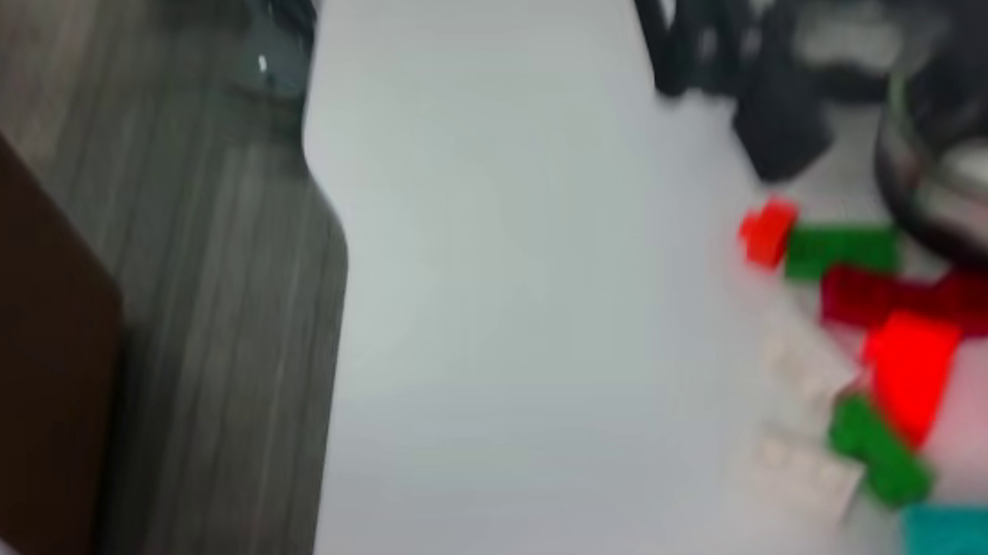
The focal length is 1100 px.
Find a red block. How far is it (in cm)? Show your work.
Location: (765, 229)
Endpoints: (755, 261), (777, 198)
Size in pixels = √((777 - 755)² + (261 - 198)²) = 67 px
True size ≈ 2.1 cm
Depth = focal length · true size / size in pixels = 1100 · 2.1 / 67 = 34.5 cm
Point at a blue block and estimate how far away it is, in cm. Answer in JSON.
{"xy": [947, 537], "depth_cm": 29.5}
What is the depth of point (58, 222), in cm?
116.0
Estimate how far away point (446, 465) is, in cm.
34.5
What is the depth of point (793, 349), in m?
0.33
